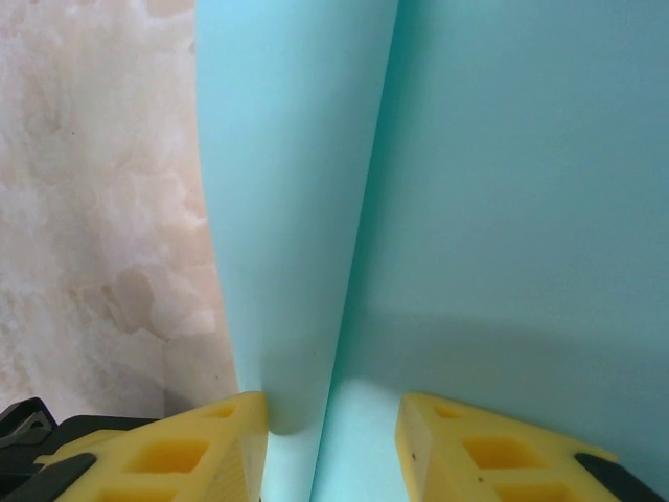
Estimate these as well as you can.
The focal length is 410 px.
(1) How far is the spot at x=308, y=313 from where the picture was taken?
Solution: The spot at x=308, y=313 is at a depth of 10 centimeters.
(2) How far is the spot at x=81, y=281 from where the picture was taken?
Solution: The spot at x=81, y=281 is at a depth of 18 centimeters.
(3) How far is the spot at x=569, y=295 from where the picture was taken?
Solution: The spot at x=569, y=295 is at a depth of 7 centimeters.
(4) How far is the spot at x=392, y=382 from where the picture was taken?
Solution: The spot at x=392, y=382 is at a depth of 9 centimeters.
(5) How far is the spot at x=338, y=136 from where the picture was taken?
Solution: The spot at x=338, y=136 is at a depth of 8 centimeters.
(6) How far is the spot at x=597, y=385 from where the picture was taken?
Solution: The spot at x=597, y=385 is at a depth of 7 centimeters.
